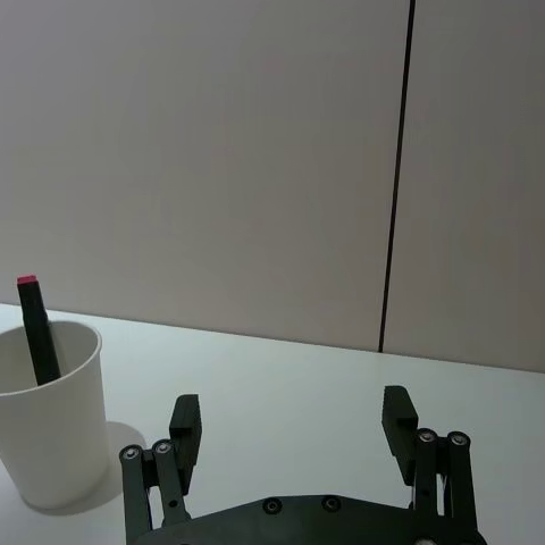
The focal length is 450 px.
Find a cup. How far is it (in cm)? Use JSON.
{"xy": [35, 436], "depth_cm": 28.6}
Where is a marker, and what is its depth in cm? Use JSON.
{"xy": [38, 334], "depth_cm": 32.9}
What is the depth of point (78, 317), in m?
0.59
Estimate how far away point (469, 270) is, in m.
0.45
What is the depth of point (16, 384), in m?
0.34
